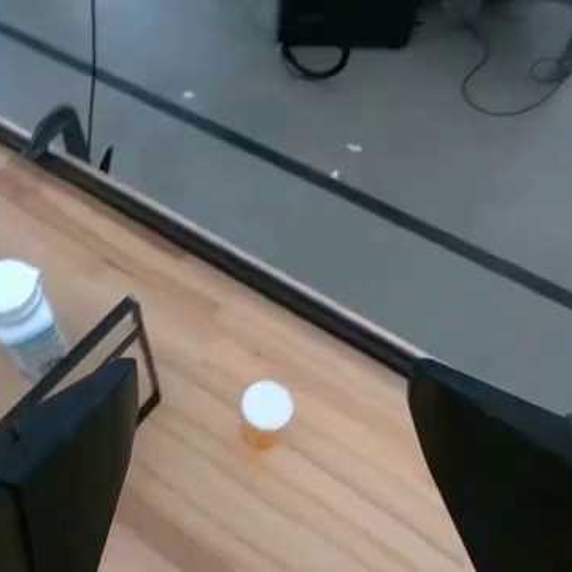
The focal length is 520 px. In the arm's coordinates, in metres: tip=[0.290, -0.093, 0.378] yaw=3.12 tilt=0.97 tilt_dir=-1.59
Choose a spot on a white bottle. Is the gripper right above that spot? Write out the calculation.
White bottle: at (7, 294)
Where the gripper would land: below the picture
Gap right in the picture ≈ -0.147 m
Gap up in the picture ≈ 0.128 m
Picture right, in the arm's axes = (cos(yaw), sin(yaw)) = (cos(3.12), sin(3.12)) = (-1.000, 0.022)
Picture up, in the arm's axes = (-sin(yaw), cos(yaw)) = (-0.022, -1.000)
Move = gap right · picture right + gap up · picture up = -0.147 · (-1.000, 0.022) + 0.128 · (-0.022, -1.000) = (0.144, -0.131) m
Target = tip + move = (0.290, -0.093) + (0.144, -0.131) = (0.434, -0.224) m
Length of the move = √(0.144² + (-0.131)²) = 0.195 m
Lined up (within 0.02 m)? 0.195 ≥ 0.02, so no
